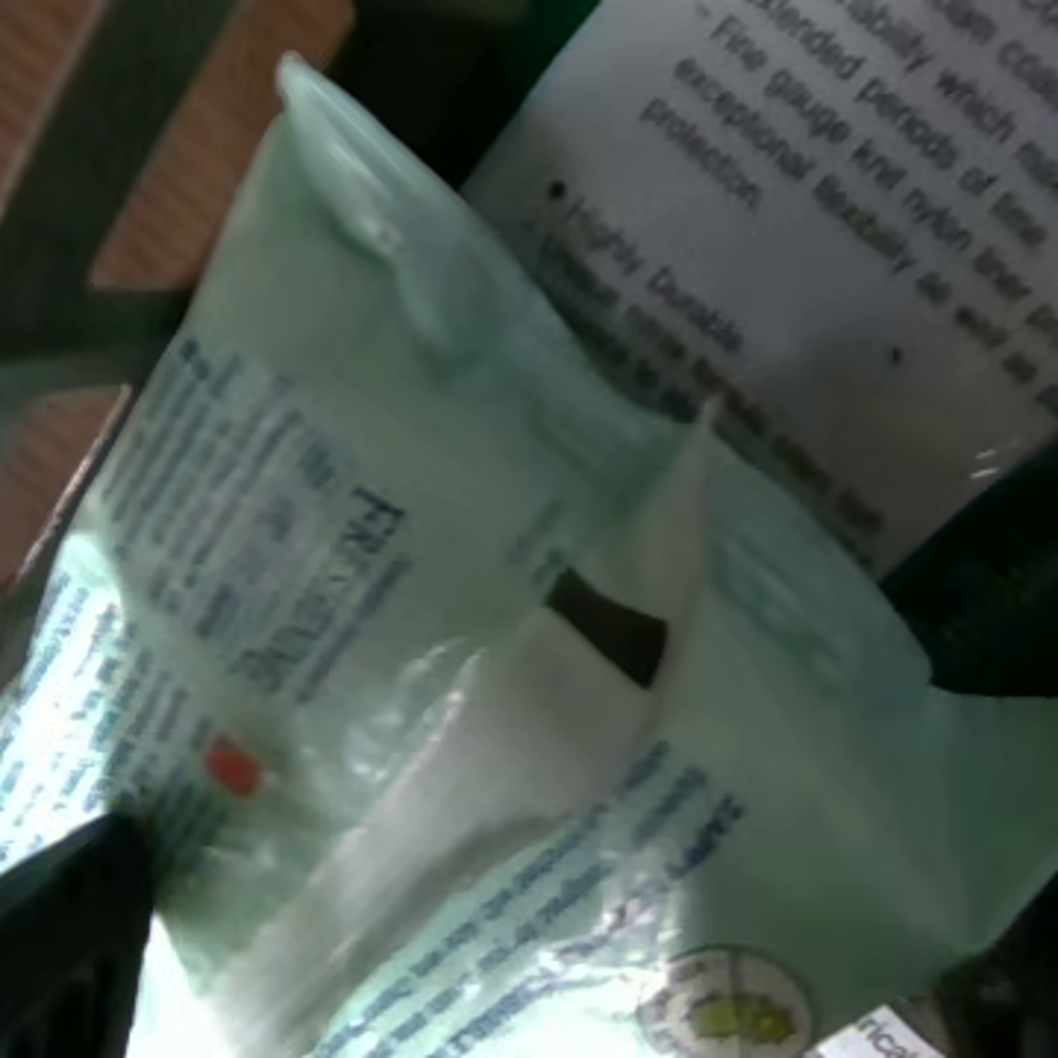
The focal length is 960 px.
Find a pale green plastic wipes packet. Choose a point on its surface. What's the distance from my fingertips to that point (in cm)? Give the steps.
Where the fingertips would meet: at (514, 868), depth ≈ 9.5 cm
Pale green plastic wipes packet: at (527, 853), depth ≈ 6.7 cm
Ahead = object depth − fingertip depth = 6.7 − 9.5 = -2.8 cm
Right of the fingertips ≈ 0.1 cm
Down from the fingertips ≈ -1.1 cm
Total distance = √(ahead² + right² + down²) = √((-2.8)² + 0.1² + (-1.1)²) = 3.0 cm
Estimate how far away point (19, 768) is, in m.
0.087
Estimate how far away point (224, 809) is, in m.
0.079
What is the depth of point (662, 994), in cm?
6.9
